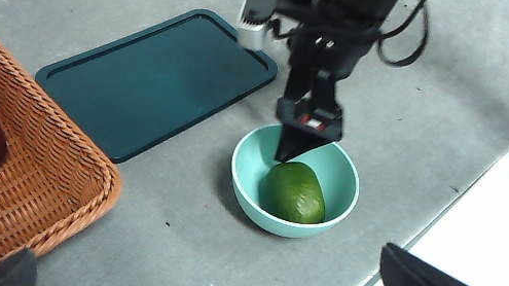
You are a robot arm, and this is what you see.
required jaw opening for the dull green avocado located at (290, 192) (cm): 6
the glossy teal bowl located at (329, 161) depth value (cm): 47
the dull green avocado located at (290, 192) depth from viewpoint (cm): 44
